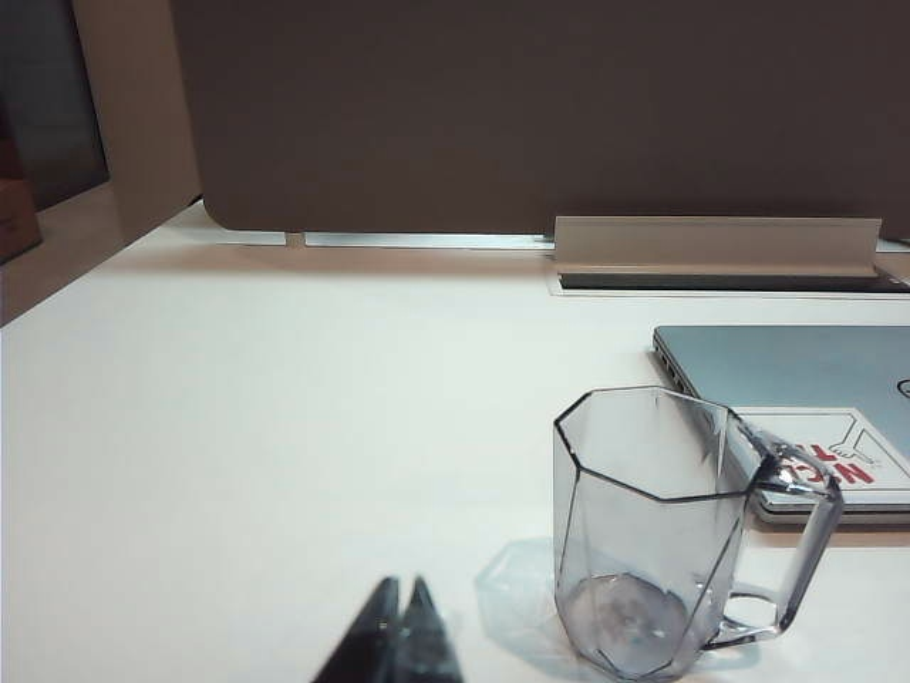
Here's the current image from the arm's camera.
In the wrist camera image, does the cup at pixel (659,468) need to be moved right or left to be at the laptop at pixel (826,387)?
right
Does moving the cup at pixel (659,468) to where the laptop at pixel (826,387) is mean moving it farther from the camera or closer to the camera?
farther
